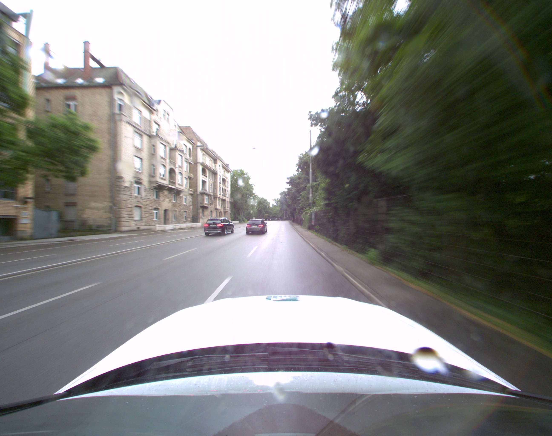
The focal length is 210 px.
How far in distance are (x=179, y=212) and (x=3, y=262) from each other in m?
32.2

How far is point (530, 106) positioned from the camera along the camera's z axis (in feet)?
5.90

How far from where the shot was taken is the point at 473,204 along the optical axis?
99.6 inches

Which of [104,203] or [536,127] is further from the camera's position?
[104,203]

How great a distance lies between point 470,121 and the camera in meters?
2.08

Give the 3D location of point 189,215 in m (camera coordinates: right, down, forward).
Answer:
(-18.83, -0.29, 43.11)

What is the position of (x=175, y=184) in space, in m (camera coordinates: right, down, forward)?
(-18.22, -5.47, 36.00)

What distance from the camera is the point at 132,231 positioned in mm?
27013

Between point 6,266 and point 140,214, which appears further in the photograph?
point 140,214

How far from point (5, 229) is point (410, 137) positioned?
31.9 metres

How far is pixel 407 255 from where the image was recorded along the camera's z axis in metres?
6.02

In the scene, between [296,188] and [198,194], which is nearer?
[296,188]

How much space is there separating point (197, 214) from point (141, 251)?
4049 cm

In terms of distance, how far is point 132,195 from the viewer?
89.4ft

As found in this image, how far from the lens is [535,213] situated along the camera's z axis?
3.02m

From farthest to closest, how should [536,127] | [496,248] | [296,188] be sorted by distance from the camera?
[296,188] → [496,248] → [536,127]

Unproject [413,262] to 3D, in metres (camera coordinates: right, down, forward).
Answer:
(3.32, 1.13, 5.13)

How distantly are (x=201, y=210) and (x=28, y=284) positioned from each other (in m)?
46.4

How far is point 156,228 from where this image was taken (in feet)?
91.3

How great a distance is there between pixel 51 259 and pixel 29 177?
44.8ft

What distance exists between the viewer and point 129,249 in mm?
10469

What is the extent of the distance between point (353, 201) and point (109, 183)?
2956cm

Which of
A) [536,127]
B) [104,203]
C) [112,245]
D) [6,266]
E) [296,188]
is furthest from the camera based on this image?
[296,188]
